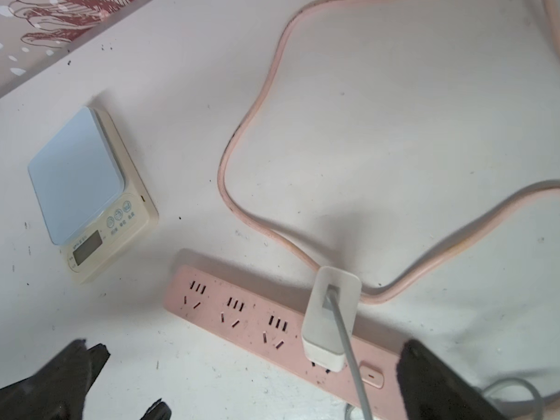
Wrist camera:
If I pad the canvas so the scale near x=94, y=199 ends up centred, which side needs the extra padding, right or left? left
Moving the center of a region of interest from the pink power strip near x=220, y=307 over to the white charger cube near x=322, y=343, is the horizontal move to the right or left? right
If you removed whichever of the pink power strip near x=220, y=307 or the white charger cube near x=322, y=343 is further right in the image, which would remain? the pink power strip
